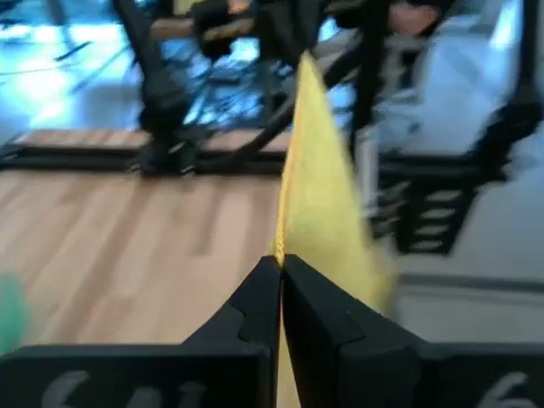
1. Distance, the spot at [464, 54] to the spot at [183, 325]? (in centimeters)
456.0
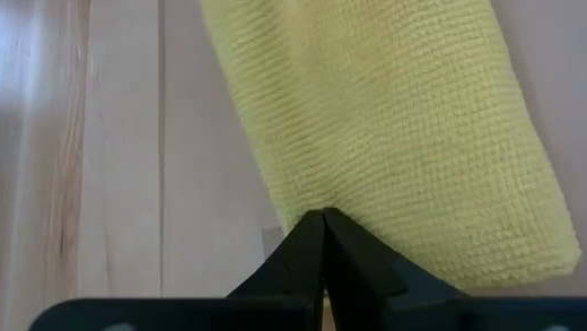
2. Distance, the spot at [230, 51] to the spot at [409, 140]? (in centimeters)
6.8
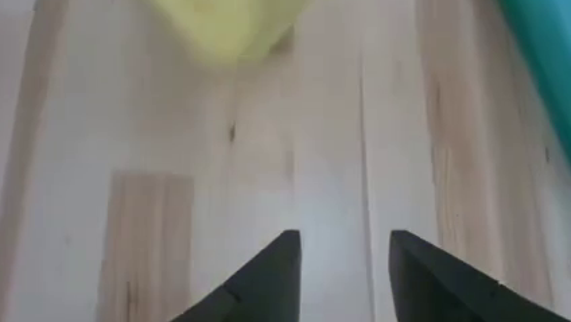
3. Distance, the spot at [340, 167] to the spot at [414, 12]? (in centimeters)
12.7
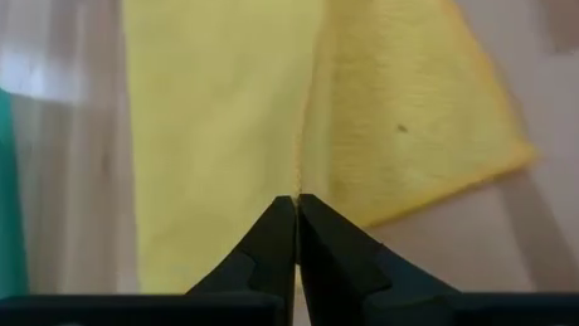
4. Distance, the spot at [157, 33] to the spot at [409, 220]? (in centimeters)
17.0
